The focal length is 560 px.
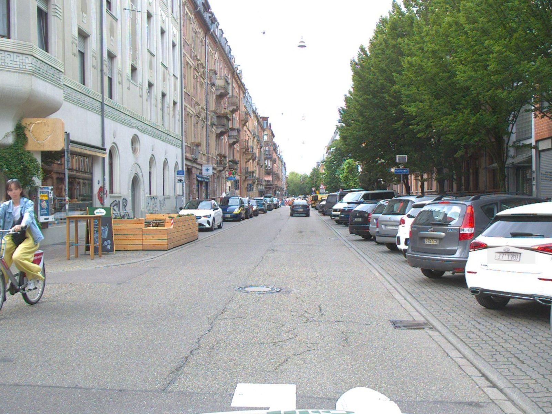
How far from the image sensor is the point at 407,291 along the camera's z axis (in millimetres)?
9423

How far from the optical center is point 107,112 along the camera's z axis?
23213mm

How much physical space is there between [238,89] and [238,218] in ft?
127

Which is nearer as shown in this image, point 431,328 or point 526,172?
point 431,328

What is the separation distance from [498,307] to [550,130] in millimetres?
21768

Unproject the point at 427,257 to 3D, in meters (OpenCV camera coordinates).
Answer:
(2.71, 0.86, 9.95)

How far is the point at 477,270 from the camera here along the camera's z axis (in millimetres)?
7379

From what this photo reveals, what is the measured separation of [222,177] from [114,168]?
3238 cm

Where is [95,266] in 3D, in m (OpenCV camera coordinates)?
(-4.12, 1.29, 12.75)

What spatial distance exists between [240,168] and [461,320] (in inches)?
2633

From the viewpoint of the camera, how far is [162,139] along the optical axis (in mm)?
32340

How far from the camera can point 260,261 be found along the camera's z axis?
13.9 meters

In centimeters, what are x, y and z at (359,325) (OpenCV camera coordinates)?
(106, 143, 708)

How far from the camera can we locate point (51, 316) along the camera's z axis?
281 inches

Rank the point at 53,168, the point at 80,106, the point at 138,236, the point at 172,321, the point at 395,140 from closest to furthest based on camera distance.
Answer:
the point at 172,321, the point at 138,236, the point at 80,106, the point at 53,168, the point at 395,140

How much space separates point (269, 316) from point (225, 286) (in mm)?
2542

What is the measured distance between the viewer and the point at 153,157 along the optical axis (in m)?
30.7

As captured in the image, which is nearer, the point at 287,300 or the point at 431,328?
the point at 431,328

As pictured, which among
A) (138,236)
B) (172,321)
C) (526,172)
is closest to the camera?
(172,321)

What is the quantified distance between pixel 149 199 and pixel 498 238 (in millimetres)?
24276

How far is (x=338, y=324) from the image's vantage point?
7.08 metres

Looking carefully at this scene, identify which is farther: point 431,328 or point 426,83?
point 426,83

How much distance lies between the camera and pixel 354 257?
15.0 meters
